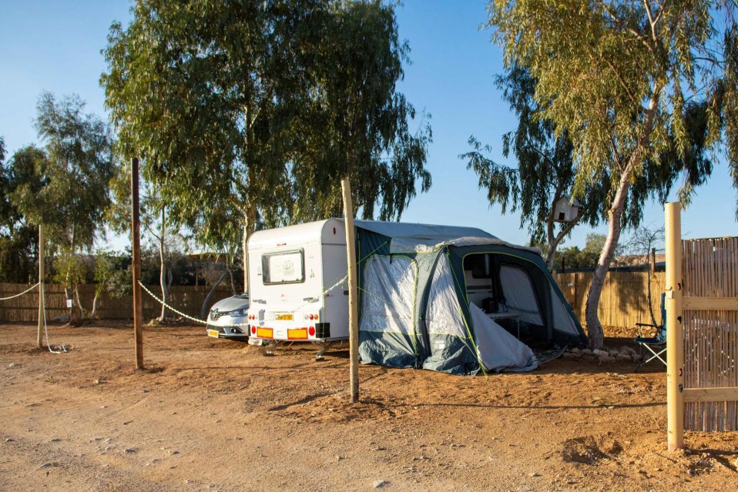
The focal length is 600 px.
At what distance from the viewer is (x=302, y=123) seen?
17.1 meters

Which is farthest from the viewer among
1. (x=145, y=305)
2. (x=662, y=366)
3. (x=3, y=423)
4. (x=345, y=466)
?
(x=145, y=305)

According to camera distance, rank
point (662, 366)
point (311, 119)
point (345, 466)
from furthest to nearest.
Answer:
1. point (311, 119)
2. point (662, 366)
3. point (345, 466)

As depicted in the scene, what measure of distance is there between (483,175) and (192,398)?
13061 millimetres

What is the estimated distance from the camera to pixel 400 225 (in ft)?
37.1

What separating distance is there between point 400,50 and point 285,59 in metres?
4.59

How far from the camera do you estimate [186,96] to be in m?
15.1

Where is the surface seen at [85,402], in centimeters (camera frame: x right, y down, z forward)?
(-367, 203, 774)

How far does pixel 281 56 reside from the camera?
53.1 feet

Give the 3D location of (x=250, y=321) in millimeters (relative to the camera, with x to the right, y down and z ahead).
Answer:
(-2386, 1521, 12047)

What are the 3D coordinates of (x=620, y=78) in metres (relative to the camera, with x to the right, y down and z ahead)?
(4.27, -2.85, 10.17)

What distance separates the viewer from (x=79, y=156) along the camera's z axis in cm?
2530

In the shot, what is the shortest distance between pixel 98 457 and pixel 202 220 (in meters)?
12.7

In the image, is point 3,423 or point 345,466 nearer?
point 345,466

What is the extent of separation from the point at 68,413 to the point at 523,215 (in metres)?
14.8

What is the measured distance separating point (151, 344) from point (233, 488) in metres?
10.6

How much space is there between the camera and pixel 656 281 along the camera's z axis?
15.9 metres

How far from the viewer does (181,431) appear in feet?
20.6

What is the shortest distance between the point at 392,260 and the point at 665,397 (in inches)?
186

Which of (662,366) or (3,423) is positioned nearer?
(3,423)

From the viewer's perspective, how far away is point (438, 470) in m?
4.96

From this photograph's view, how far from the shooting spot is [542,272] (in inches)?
444
